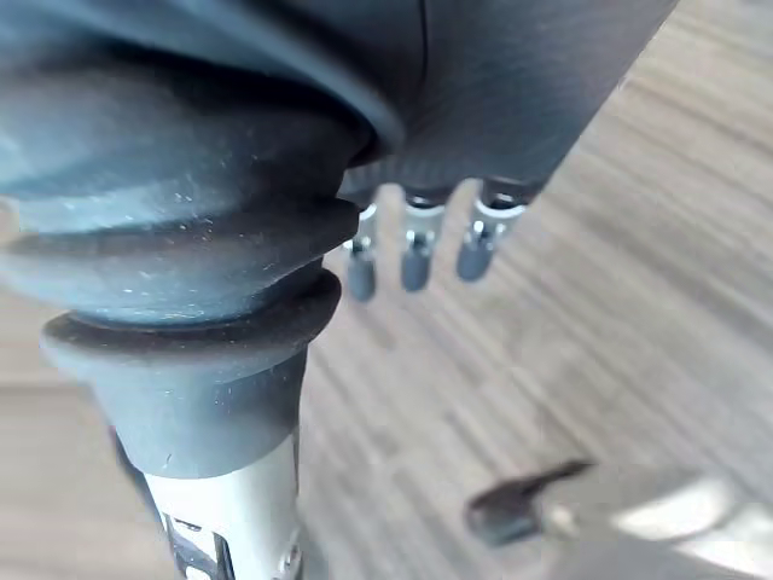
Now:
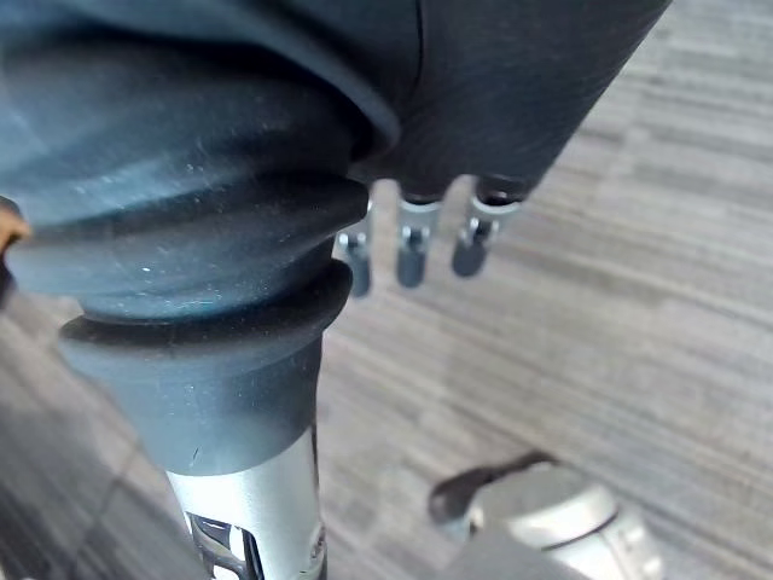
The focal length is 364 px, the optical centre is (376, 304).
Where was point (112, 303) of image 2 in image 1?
on the gripper
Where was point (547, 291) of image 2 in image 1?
[670, 312]
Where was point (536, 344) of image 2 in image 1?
[634, 360]
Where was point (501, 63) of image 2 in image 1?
on the gripper
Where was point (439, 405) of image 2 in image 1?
[505, 378]
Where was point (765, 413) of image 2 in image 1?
out of view
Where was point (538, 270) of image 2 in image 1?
[669, 286]
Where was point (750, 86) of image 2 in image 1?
out of view
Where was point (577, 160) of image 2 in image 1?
[764, 187]
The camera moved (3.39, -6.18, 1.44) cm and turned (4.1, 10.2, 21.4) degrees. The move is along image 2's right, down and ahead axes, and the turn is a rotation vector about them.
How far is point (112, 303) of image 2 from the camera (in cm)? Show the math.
Same point in image 1: it moves with the camera, so can't triangulate
Estimated depth ≈ 6.6 cm
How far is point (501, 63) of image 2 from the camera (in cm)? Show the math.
Same point in image 1: it moves with the camera, so can't triangulate
Estimated depth ≈ 6.1 cm
